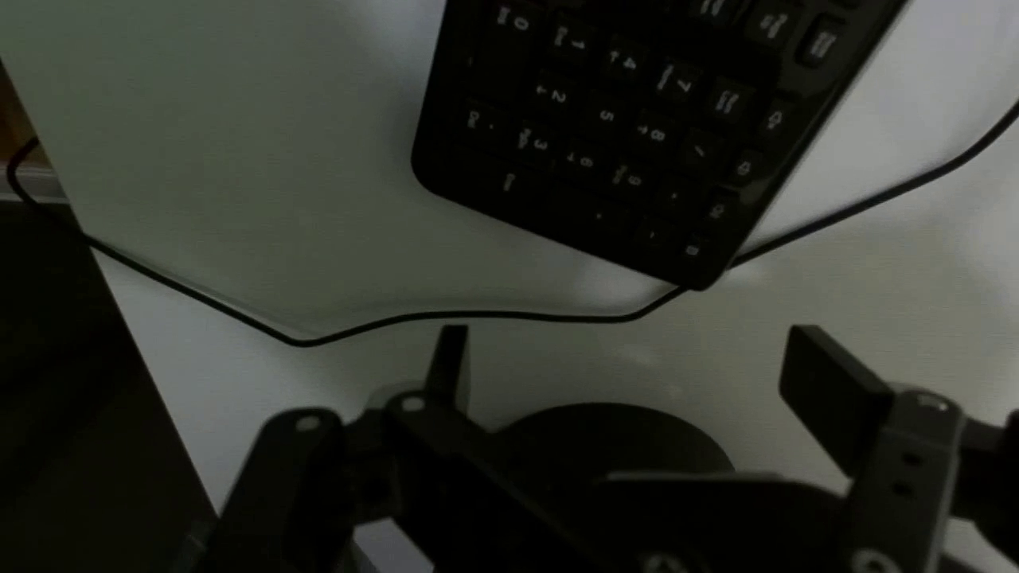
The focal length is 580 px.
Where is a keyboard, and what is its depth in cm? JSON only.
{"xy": [624, 114], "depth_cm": 21.0}
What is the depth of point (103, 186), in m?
0.265
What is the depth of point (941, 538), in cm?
7.3
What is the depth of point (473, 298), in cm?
29.0
